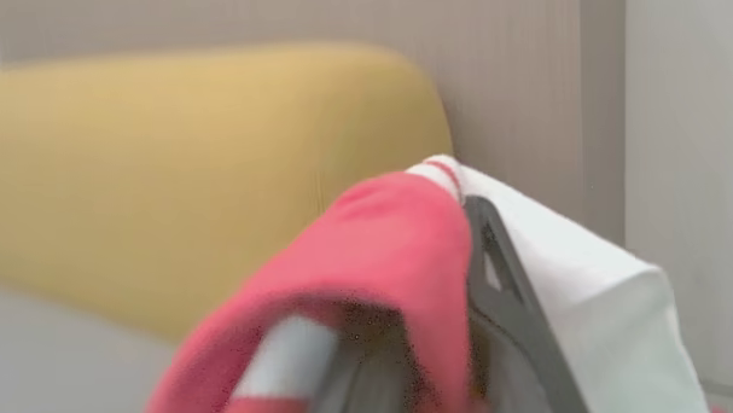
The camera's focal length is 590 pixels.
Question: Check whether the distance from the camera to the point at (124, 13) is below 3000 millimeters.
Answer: yes

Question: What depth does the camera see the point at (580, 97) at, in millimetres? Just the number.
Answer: 718

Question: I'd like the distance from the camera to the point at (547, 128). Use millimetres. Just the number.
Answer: 745

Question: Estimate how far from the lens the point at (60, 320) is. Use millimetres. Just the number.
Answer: 824

